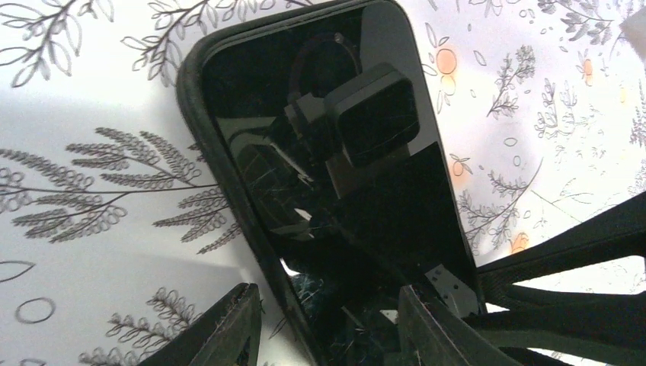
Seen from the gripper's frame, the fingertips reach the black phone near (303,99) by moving 0.8 cm to the left, 5.4 cm up and 1.9 cm forward.
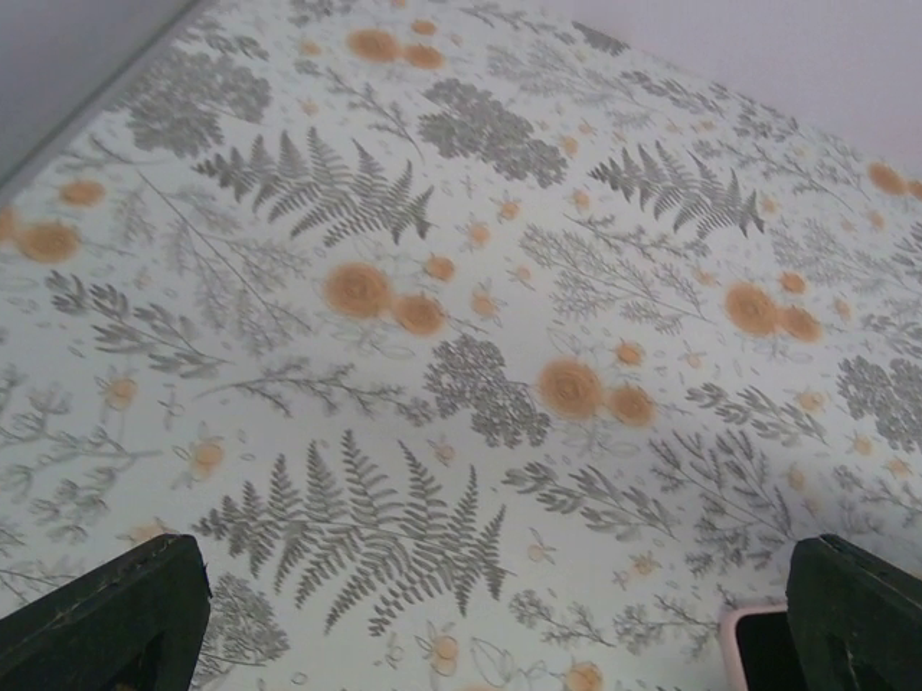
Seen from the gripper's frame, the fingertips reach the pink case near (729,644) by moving 12.7 cm to the right, 21.8 cm down and 16.6 cm forward.
